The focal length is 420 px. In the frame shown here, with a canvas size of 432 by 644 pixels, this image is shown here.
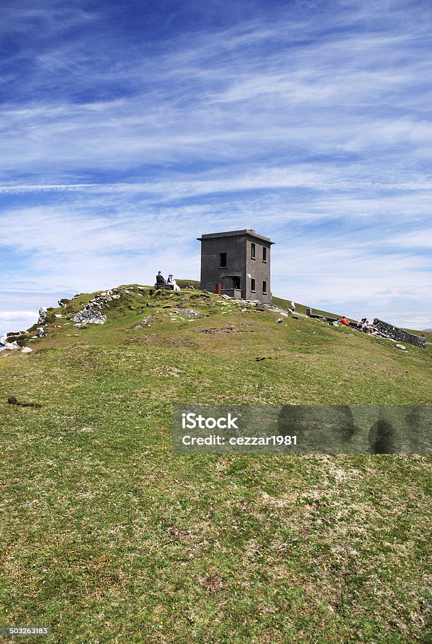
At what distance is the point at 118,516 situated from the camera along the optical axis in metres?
14.5

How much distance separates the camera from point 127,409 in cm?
2331

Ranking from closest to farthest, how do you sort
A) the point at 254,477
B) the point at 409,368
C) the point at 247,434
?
the point at 254,477, the point at 247,434, the point at 409,368

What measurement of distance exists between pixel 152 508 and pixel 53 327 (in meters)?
49.4

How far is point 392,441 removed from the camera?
23219 mm

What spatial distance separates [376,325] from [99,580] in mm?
67569

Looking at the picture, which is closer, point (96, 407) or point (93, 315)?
point (96, 407)

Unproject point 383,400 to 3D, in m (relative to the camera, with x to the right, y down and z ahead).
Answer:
(11.57, 5.47, 29.11)

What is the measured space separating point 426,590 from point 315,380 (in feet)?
62.8

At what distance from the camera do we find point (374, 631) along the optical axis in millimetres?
11031

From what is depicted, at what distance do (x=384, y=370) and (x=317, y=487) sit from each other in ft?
76.7

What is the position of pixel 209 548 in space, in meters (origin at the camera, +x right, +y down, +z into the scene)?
(-0.21, 7.22, 13.39)

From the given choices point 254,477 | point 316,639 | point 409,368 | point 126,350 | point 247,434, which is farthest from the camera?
point 409,368

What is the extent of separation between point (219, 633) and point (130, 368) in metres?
20.7

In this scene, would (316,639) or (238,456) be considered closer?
(316,639)

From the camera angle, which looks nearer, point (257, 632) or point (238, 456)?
point (257, 632)

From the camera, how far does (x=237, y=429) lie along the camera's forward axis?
2219cm

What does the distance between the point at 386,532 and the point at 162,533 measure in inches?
316

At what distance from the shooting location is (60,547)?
12.9 m

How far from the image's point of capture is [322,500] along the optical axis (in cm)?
1656

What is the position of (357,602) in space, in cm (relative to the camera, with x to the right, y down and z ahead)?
(399, 794, 1188)

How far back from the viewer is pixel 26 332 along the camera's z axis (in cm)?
6197

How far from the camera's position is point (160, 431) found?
68.9 feet
